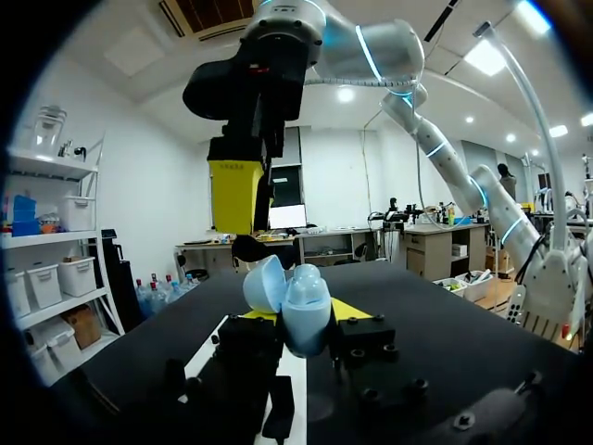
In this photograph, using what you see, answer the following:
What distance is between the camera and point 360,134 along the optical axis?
297.1 centimetres

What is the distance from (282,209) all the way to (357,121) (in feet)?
6.145

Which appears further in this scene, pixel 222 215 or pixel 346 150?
pixel 346 150

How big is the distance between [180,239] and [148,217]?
28.48 inches

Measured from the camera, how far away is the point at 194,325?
296 millimetres

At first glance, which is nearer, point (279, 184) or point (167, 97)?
point (167, 97)

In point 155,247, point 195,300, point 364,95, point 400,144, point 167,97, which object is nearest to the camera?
point 195,300

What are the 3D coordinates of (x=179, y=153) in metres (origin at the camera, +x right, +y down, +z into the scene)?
(-1.983, -1.146, 2.448)

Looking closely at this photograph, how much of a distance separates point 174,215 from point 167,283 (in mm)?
1218

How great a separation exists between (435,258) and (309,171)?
220.6cm

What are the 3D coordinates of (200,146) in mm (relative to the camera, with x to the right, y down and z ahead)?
(-1928, -1459, 3006)

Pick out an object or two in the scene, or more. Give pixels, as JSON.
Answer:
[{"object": "open case", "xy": [298, 307]}]

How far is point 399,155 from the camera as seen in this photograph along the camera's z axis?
2.723 metres

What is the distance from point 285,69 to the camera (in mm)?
114

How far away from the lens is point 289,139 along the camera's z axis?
3.014m

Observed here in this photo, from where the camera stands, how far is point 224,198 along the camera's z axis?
0.091 m

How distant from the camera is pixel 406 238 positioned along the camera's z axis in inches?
71.97

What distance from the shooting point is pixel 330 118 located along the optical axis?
2661 millimetres
